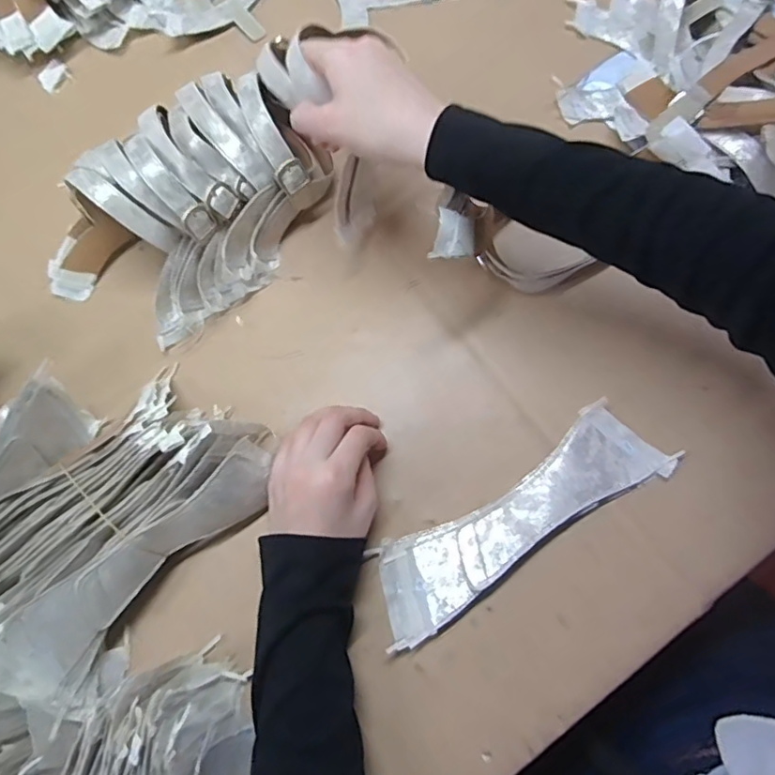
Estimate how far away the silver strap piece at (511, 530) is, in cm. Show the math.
Edge pixels: (386, 650), (682, 453)
Physical span ≈ 25.6 cm
Span in pixels = √((682 - 386)² + (650 - 453)²) = 356 px
Focal length ≈ 570 px
Distance from the camera = focal length × physical span / span in pixels = 570 × 25.6 / 356 = 41.0 cm
